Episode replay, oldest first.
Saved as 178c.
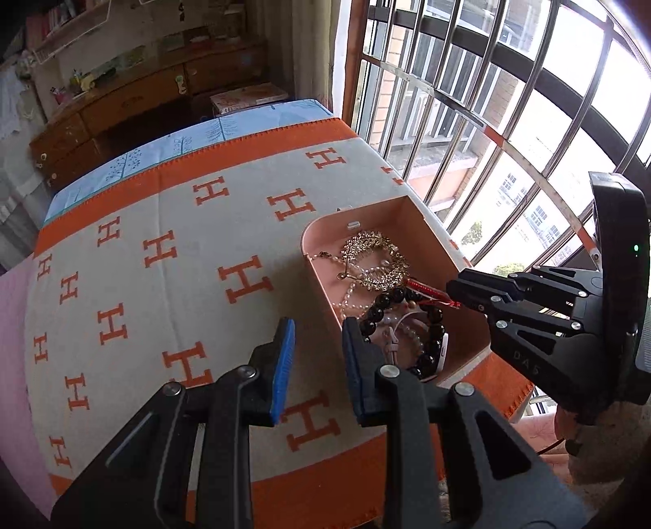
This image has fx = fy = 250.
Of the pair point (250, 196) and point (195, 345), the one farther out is point (250, 196).
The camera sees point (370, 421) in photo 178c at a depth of 6.4 centimetres.
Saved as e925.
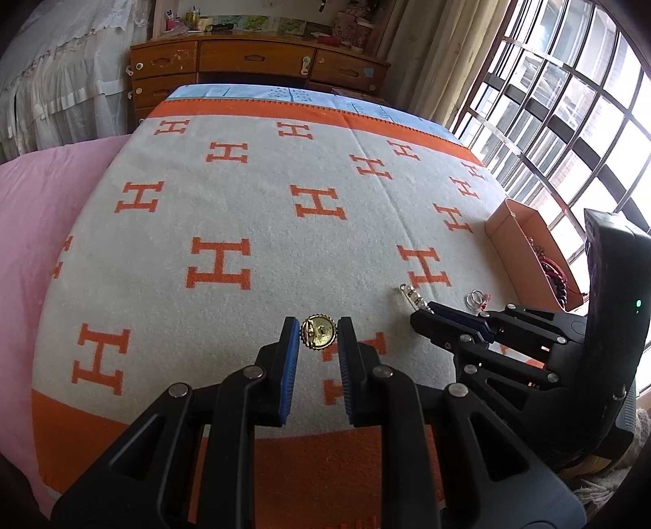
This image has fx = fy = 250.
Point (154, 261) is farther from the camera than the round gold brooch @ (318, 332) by 3.2 centimetres.
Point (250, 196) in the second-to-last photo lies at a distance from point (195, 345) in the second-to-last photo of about 19.3 centimetres.
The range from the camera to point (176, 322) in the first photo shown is 21.5 centimetres.
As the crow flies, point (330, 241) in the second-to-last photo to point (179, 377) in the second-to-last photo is 20.8 centimetres.
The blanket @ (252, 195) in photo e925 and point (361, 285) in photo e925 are 12.4 centimetres apart.
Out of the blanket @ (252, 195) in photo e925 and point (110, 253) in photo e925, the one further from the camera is the blanket @ (252, 195) in photo e925.
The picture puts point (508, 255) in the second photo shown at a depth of 24.4 centimetres.
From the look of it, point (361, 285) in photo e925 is 18.6 centimetres from the camera.
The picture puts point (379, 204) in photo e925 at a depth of 25.2 centimetres.
